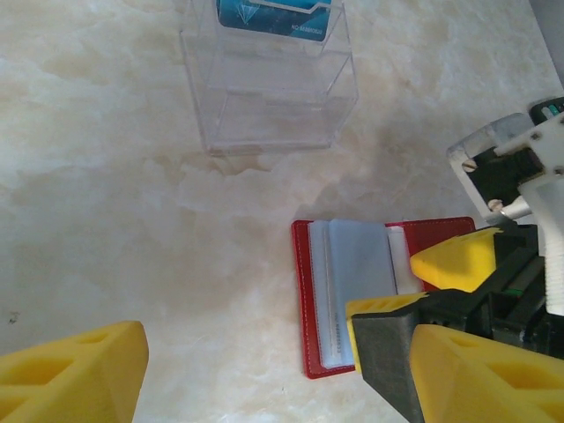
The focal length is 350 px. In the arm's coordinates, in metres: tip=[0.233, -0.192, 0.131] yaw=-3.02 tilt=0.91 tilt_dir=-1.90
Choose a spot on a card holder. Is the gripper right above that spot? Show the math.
Card holder: pixel (361, 282)
Spot straight below the gripper: (174, 336)
Offset right in the picture ≈ 0.122 m
Offset up in the picture ≈ 0.036 m
Picture right, in the arm's axes = (cos(yaw), sin(yaw)) = (cos(-3.02), sin(-3.02)) = (-0.993, -0.121)
Picture up, in the arm's axes = (-sin(yaw), cos(yaw)) = (0.121, -0.993)
Move = offset right × picture right + offset up × picture up = 0.122 × (-0.993, -0.121) + 0.036 × (0.121, -0.993) = (-0.117, -0.051) m
Target = tip + move = (0.233, -0.192) + (-0.117, -0.051) = (0.116, -0.243) m
Length of the move = √((-0.117)² + (-0.051)²) = 0.128 m
Lined up (within 0.02 m)? 0.128 ≥ 0.02, so no
